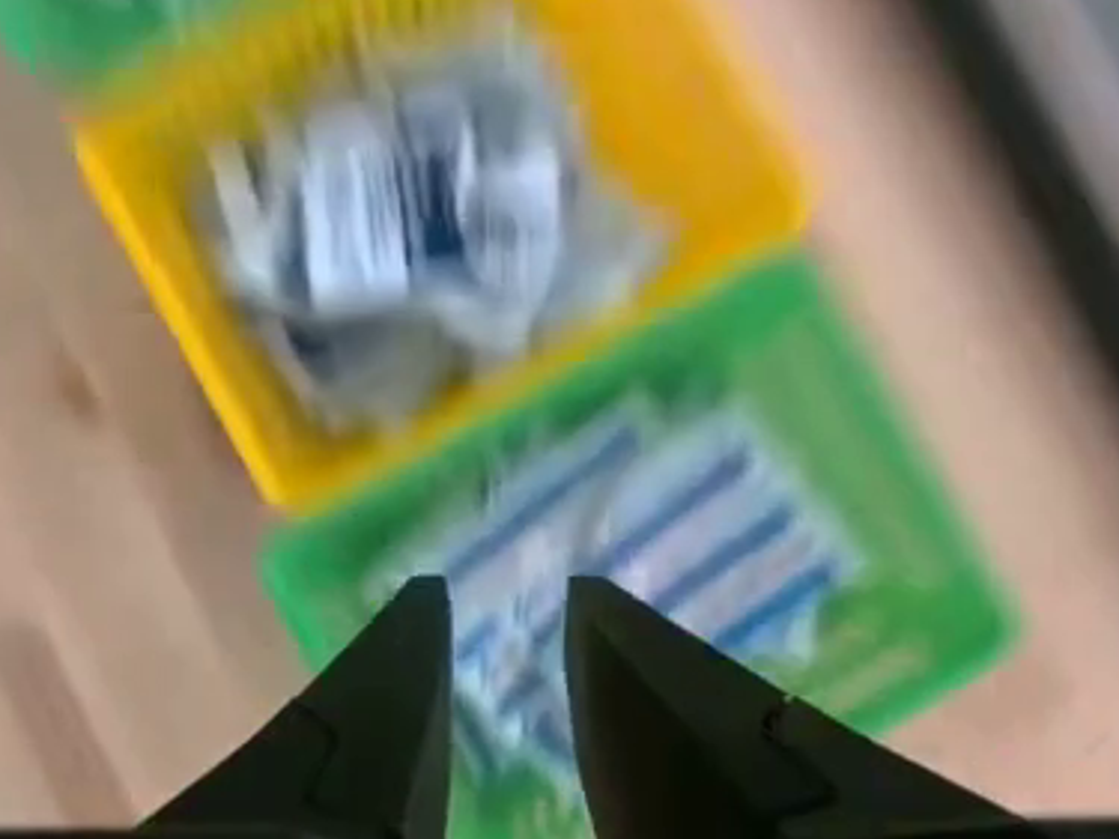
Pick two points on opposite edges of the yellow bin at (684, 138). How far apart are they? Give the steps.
Physical span ~ 15.2 cm
Edge pixels: (170, 325), (704, 14)
Apparent span = sqrt((704 - 170)**2 + (325 - 14)**2) = 618 px
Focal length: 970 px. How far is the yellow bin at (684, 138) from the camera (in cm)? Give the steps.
Distance = focal length * physical span / apparent span = 970 * 15.2 / 618 = 23.9 cm
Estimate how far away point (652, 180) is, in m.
0.281
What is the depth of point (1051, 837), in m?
0.039
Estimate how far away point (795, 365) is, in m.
0.253
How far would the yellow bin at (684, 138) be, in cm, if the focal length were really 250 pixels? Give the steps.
Distance = focal length * physical span / apparent span = 250 * 15.2 / 618 = 6.1 cm
